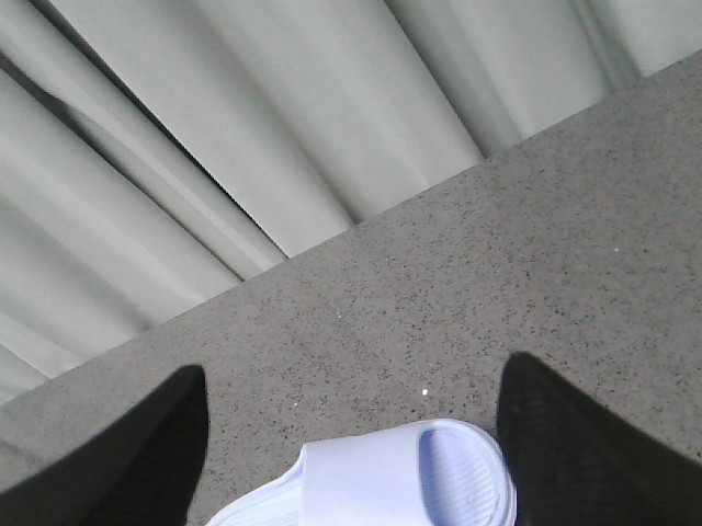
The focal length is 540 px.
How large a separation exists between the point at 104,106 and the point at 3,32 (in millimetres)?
107

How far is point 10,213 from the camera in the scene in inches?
26.02

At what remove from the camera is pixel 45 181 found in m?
0.61

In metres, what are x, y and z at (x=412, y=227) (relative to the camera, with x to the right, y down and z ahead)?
(0.062, -0.026, 0.570)

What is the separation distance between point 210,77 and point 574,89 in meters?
0.37

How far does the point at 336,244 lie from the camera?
63.1cm

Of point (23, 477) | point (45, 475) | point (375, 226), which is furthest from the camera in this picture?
point (23, 477)

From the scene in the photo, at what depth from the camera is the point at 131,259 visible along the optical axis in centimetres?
69.7

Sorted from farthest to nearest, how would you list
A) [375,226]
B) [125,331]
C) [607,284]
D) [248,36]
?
[125,331] > [375,226] > [248,36] > [607,284]

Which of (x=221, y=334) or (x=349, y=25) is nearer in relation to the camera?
(x=349, y=25)

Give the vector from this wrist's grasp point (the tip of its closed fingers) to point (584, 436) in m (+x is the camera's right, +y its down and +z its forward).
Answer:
(0.034, -0.004, -0.036)

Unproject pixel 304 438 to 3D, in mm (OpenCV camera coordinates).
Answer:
(-42, 155, 445)

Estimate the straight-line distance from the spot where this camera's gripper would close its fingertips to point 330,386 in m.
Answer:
0.36

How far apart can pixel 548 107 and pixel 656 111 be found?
0.10 meters

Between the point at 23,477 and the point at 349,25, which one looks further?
the point at 23,477

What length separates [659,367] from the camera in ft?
1.07

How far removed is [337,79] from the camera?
1.822 feet

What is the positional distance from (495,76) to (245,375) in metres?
0.39

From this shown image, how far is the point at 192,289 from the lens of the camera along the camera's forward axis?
71.2 centimetres

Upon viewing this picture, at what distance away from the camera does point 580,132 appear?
524mm

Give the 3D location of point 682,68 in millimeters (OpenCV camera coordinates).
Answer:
(306, -171, 505)

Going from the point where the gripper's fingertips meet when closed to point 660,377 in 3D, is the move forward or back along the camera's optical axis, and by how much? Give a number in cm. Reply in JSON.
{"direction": "forward", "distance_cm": 20.4}

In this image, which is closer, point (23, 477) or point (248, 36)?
point (248, 36)

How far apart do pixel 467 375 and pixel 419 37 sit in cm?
33.0

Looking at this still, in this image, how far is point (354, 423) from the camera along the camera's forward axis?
42.6cm

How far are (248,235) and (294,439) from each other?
0.28 meters

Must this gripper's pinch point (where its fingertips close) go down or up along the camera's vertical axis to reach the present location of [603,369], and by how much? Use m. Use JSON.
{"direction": "down", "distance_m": 0.043}
